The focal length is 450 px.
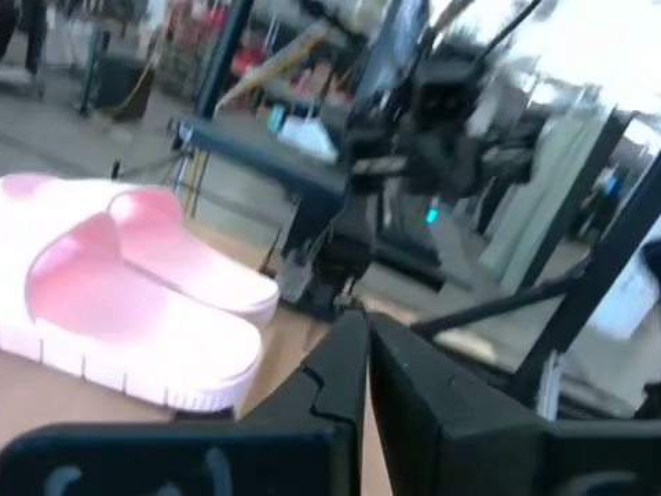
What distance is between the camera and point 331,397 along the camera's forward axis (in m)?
0.063

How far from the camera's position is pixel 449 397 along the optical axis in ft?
0.207

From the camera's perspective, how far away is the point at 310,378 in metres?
0.069

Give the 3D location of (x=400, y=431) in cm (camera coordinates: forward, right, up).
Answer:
(7.4, 1.2, -3.1)

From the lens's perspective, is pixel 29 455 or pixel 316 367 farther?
pixel 316 367

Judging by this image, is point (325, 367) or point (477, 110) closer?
point (325, 367)

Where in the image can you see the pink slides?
(88,298)

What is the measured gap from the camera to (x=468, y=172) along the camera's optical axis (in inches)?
16.97

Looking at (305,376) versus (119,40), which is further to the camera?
(119,40)

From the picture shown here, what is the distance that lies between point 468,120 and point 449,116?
0.74 inches

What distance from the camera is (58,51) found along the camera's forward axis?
351.0 cm

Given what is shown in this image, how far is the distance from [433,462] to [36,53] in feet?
14.490

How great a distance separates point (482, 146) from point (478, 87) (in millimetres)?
57

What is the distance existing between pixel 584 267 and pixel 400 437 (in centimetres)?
66.7

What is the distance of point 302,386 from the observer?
2.59 inches

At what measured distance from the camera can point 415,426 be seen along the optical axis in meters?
0.067

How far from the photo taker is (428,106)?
0.440m

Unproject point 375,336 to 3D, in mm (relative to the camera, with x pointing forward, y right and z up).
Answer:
(89, 9, -18)
